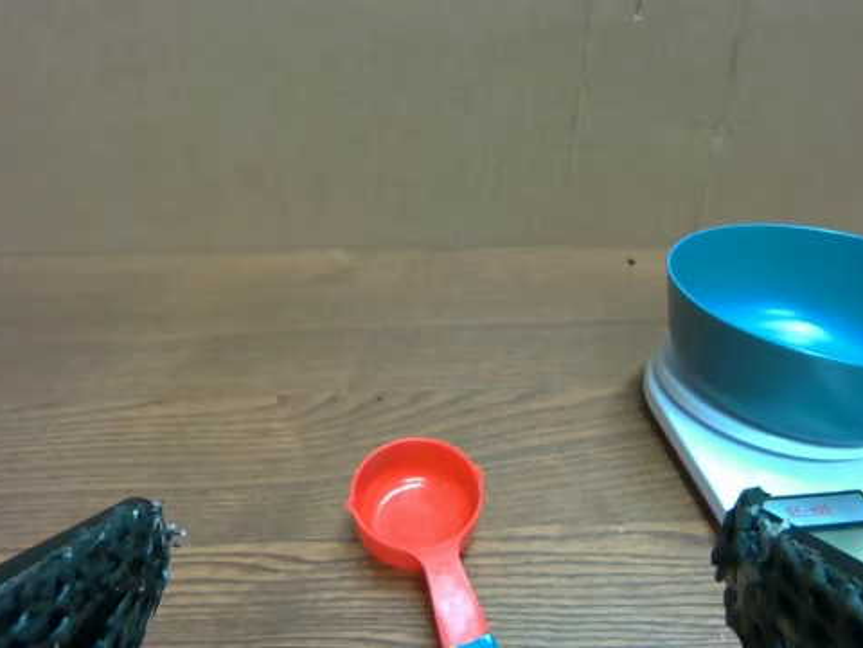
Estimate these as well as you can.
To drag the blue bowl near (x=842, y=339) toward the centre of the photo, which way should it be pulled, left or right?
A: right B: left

B

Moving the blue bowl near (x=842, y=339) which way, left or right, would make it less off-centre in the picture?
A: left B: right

A

